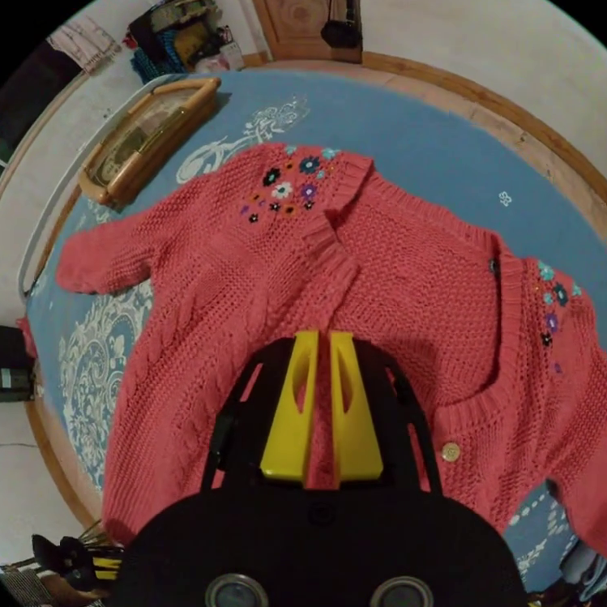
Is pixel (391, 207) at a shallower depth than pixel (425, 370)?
no

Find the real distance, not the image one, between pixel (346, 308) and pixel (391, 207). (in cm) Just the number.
12.5

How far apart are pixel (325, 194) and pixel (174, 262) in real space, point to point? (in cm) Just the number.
18.9

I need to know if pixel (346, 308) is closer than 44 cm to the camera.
yes

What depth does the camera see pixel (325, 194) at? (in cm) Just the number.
22.9

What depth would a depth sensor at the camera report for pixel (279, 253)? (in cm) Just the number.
21.8

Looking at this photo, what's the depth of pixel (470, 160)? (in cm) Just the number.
22.8

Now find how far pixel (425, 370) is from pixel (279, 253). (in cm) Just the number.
17.6

